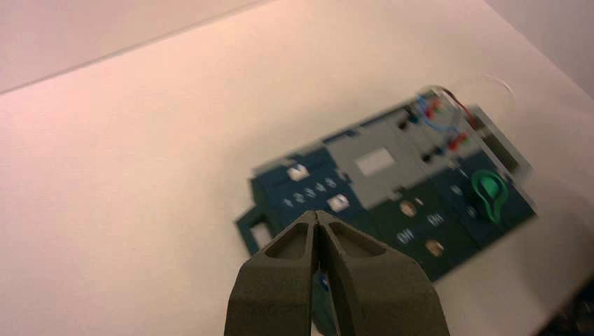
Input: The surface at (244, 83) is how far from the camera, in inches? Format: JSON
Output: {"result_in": 21.3}
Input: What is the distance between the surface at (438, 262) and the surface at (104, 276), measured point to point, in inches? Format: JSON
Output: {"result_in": 16.7}
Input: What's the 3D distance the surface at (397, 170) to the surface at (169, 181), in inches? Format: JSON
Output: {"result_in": 13.0}
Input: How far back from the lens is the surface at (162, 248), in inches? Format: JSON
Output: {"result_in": 16.5}
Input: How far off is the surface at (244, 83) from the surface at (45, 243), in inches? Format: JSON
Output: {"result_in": 15.0}
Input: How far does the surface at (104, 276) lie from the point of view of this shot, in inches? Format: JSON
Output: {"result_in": 15.7}
